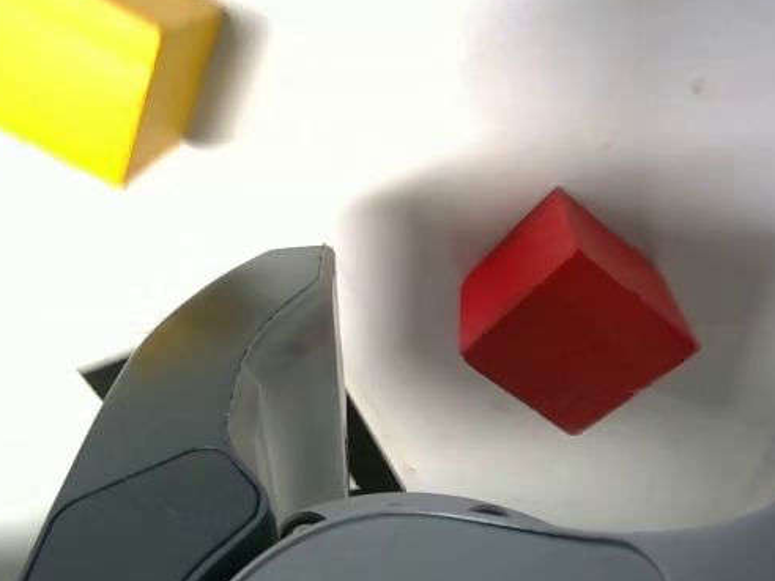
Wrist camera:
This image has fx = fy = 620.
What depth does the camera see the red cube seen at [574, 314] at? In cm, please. 14.3 centimeters
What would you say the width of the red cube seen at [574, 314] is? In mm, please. 53 millimeters
